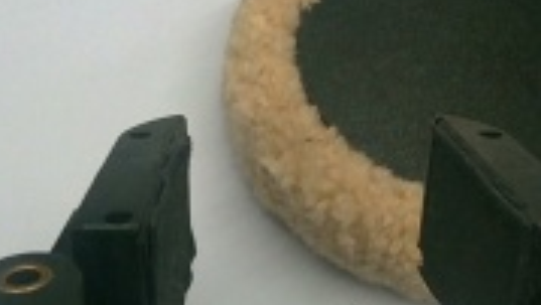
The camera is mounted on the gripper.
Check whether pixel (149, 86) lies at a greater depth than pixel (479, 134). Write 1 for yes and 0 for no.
1

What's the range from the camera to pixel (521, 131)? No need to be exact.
17 centimeters

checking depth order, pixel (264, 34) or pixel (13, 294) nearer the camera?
pixel (13, 294)

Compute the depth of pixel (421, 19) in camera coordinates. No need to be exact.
19 centimeters

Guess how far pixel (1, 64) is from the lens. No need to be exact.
21 centimeters

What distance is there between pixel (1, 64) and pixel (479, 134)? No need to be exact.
16 centimeters

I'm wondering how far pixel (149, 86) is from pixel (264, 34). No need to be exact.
4 centimeters

